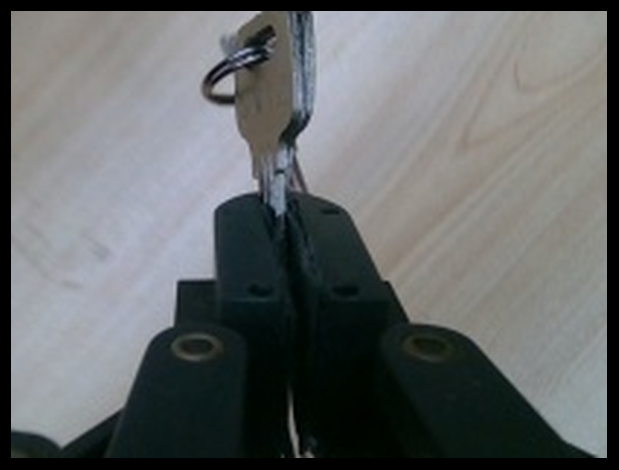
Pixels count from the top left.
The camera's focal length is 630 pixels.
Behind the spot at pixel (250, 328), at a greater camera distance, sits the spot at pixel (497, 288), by 148 mm.
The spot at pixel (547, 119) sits 231 mm from the camera.
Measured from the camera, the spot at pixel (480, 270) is 227 mm away.
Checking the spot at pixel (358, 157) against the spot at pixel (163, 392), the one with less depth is the spot at pixel (163, 392).
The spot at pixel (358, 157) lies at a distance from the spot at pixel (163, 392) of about 171 mm.
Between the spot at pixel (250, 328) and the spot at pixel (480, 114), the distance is 173 mm.
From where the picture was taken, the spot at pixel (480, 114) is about 230 mm away.
